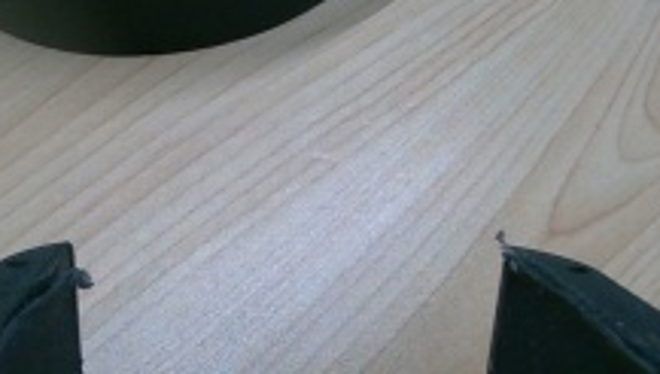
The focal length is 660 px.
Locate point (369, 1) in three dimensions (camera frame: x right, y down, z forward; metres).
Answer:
(0.011, -0.055, 0.208)

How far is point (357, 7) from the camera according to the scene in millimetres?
206

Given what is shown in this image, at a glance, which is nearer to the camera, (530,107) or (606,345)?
(606,345)

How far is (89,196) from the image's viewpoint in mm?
154

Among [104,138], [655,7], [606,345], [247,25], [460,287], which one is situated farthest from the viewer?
[655,7]

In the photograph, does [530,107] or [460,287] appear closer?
[460,287]

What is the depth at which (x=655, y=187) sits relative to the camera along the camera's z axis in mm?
167

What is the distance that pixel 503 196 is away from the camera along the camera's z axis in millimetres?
163

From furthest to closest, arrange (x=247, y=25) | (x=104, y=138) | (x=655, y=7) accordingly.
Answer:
(x=655, y=7)
(x=247, y=25)
(x=104, y=138)

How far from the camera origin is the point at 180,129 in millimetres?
170

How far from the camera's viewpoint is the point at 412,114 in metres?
0.179

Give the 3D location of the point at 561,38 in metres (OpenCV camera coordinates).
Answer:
(0.063, -0.041, 0.201)

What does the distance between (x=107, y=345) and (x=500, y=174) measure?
0.100m

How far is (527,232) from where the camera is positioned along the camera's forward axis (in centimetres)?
15.6

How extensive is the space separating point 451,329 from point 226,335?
0.046 metres

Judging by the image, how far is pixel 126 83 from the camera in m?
0.180

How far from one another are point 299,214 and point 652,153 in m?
0.087

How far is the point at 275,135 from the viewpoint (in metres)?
0.171

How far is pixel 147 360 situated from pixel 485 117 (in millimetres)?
105

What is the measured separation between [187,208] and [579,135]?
9.9cm

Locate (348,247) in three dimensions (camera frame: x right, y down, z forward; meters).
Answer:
(0.004, 0.014, 0.150)

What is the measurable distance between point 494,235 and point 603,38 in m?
0.079

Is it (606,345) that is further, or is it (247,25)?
(247,25)
